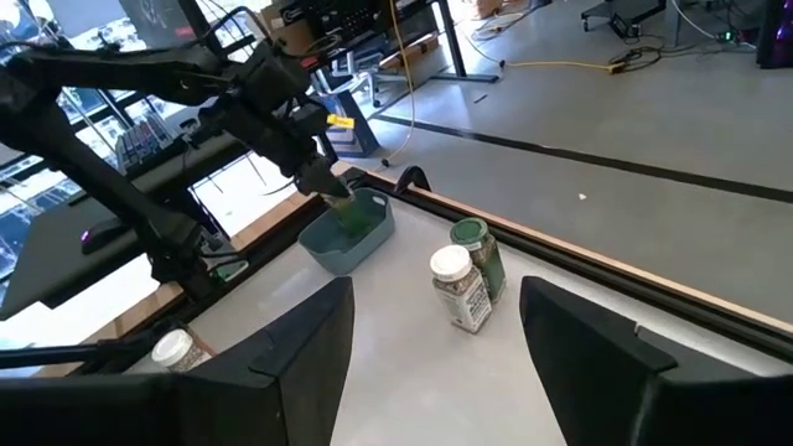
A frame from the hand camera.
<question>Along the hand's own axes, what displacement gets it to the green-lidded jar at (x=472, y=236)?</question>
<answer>The hand-frame displacement from the fingertips to the green-lidded jar at (x=472, y=236) is 68 millimeters to the right, 121 millimeters down and 336 millimeters forward.</answer>
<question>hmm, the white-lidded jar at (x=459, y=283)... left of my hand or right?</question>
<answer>To bring the tool in line with the white-lidded jar at (x=459, y=283), nudge it right.</answer>
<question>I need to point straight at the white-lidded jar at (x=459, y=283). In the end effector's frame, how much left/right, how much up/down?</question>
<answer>To line the gripper up with the white-lidded jar at (x=459, y=283) in its own frame, it should move 48 millimeters to the right and 158 millimeters down.</answer>
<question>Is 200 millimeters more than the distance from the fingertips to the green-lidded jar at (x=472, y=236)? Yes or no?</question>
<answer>No.</answer>
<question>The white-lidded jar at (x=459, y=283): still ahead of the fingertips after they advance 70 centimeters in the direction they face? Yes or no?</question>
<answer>No.</answer>
